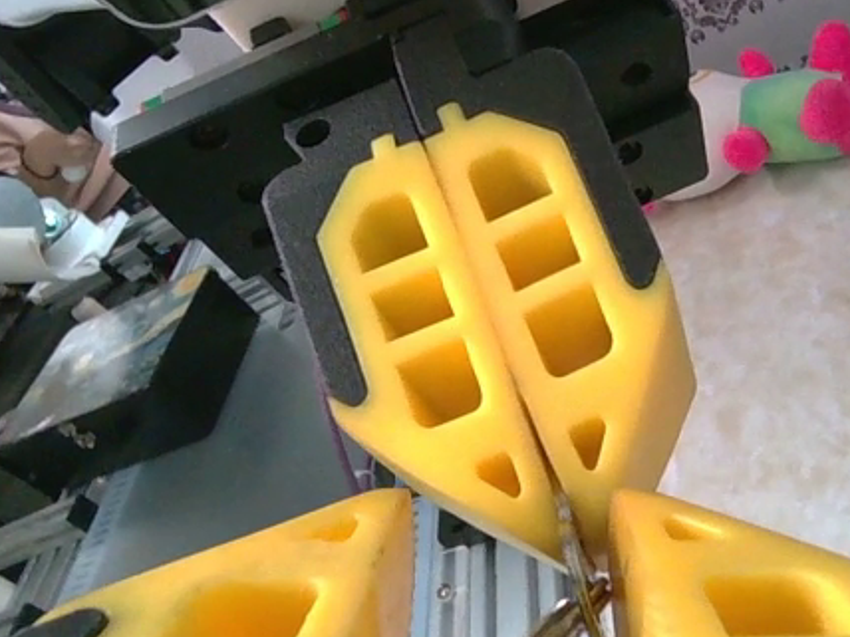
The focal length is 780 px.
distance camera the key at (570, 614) 8.7 cm
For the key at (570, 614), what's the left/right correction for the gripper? 0.6 cm right
